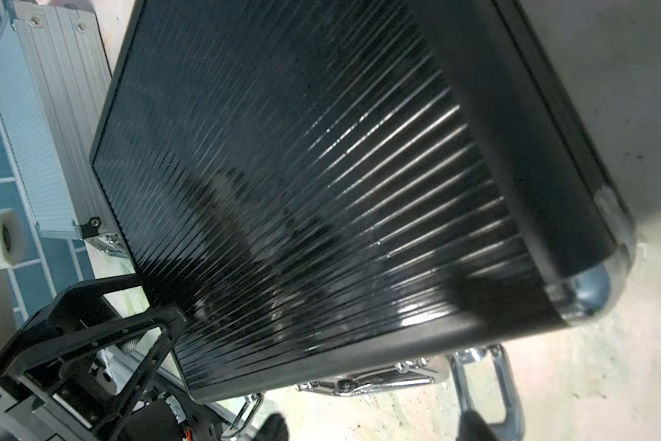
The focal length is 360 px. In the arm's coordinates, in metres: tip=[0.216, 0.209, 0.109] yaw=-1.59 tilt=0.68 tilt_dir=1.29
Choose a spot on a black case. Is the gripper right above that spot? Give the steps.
Black case: at (356, 186)
Where the gripper would land: (424, 353)
Offset right in the picture ~ -0.030 m
Offset up in the picture ~ 0.049 m
Picture right, in the arm's axes = (cos(yaw), sin(yaw)) = (cos(-1.59), sin(-1.59)) = (-0.019, -1.000)
Picture up, in the arm's axes = (-sin(yaw), cos(yaw)) = (1.000, -0.019)
Move = offset right * picture right + offset up * picture up = -0.030 * (-0.019, -1.000) + 0.049 * (1.000, -0.019) = (0.050, 0.029) m
Target = tip + move = (0.216, 0.209) + (0.050, 0.029) = (0.266, 0.238) m
Length of the move = sqrt(0.050**2 + 0.029**2) = 0.058 m
Lined up (within 0.02 m)? 0.058 >= 0.02, so no
